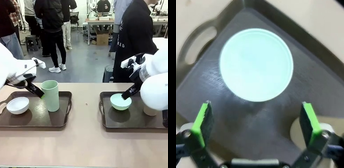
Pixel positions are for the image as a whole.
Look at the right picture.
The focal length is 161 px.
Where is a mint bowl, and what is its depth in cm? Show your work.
Pixel: (255, 65)
Edges: (219, 65), (293, 65)
Size in the image = 293 - 219 = 74 px
Actual size: about 11.4 cm
Depth = focal length * actual size / size in the image = 161 * 11.4 / 74 = 24.8 cm
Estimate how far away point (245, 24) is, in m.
0.307
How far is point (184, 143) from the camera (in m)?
0.083
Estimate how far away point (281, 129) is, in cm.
28.6
